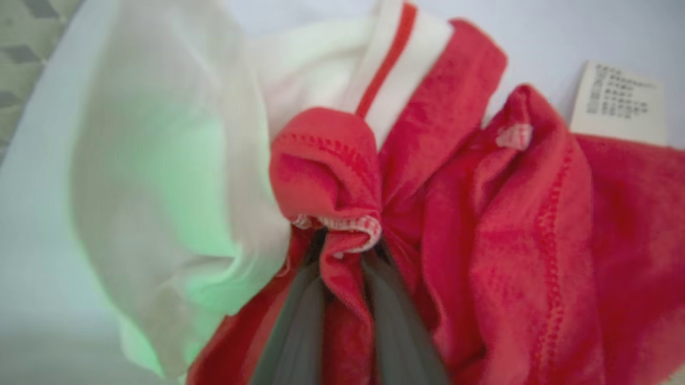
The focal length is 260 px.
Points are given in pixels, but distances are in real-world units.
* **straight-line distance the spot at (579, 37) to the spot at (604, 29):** 0.5 inches
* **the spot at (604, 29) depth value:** 4.0 inches
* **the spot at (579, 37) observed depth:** 4.0 inches
